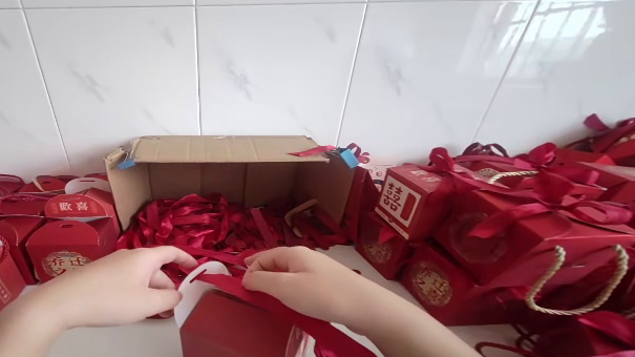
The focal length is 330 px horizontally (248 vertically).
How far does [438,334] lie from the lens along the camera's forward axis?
209 mm

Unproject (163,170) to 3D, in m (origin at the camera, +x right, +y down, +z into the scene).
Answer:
(-0.287, -0.025, 0.588)

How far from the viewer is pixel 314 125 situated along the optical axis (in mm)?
643

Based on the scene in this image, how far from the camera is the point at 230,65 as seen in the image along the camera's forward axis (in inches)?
21.54

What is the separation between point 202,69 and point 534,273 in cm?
53.8

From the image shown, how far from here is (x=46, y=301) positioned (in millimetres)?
143

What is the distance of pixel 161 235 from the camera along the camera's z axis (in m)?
0.47

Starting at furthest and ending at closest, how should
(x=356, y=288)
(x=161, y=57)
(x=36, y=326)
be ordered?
(x=161, y=57) > (x=356, y=288) > (x=36, y=326)

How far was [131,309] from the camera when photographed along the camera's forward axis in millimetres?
171

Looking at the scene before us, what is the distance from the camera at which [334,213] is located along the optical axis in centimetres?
59.7

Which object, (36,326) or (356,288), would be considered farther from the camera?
(356,288)

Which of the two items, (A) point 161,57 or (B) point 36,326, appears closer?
(B) point 36,326

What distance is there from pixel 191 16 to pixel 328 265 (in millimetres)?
512

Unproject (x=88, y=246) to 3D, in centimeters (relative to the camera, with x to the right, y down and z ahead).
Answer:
(-27.2, 10.9, 33.8)

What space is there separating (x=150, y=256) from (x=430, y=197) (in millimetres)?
318

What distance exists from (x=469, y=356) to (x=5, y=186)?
0.70m

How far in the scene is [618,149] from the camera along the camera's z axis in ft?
2.55

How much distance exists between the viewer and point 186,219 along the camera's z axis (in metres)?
0.50

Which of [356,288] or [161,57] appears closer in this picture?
[356,288]

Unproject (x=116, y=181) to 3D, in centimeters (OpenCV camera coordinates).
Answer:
(-29.5, 0.2, 44.0)

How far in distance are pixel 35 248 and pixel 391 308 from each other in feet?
1.31

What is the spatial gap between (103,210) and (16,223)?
0.12 m

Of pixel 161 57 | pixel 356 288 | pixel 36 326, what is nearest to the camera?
pixel 36 326
